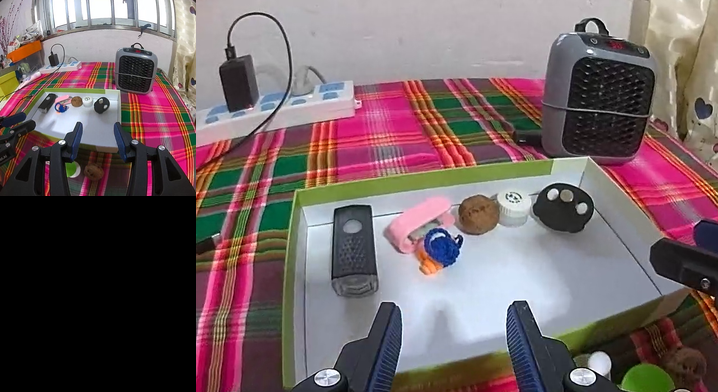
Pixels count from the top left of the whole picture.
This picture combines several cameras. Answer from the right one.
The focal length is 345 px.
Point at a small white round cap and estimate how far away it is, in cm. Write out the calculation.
Pixel: (513, 206)
Endpoints: (512, 191), (516, 227)
Size in pixels = √((516 - 512)² + (227 - 191)²) = 36 px
Actual size ≈ 2.7 cm
Distance from the camera = focal length · actual size / size in pixels = 345 · 2.7 / 36 = 25.9 cm
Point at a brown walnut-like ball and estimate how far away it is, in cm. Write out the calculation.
Pixel: (479, 213)
Endpoints: (457, 213), (499, 217)
Size in pixels = √((499 - 457)² + (217 - 213)²) = 42 px
Actual size ≈ 2.9 cm
Distance from the camera = focal length · actual size / size in pixels = 345 · 2.9 / 42 = 23.8 cm
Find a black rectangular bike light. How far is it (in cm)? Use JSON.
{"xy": [354, 256], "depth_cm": 19.5}
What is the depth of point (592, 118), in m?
0.291
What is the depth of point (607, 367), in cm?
14.2
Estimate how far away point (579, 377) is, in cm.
7.5
